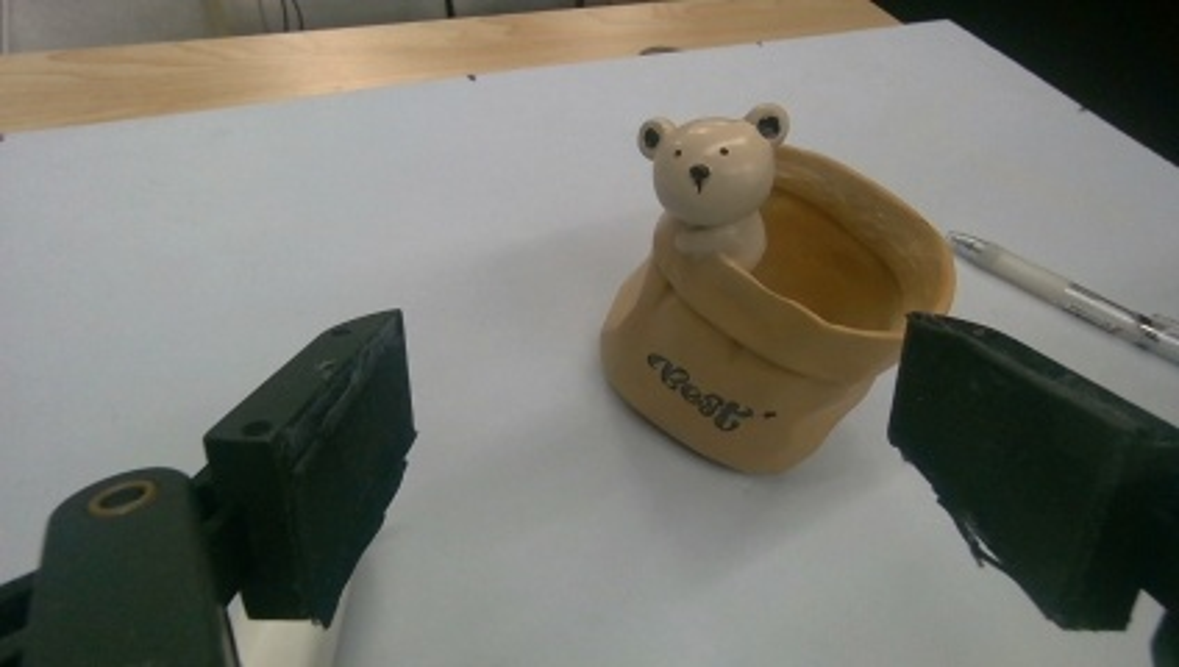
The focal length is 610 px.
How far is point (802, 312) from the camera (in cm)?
14.1
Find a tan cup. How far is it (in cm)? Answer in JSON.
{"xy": [746, 354], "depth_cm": 15.7}
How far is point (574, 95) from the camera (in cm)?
32.5
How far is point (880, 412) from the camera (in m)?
0.225
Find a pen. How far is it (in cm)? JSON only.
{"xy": [1147, 329], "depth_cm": 26.9}
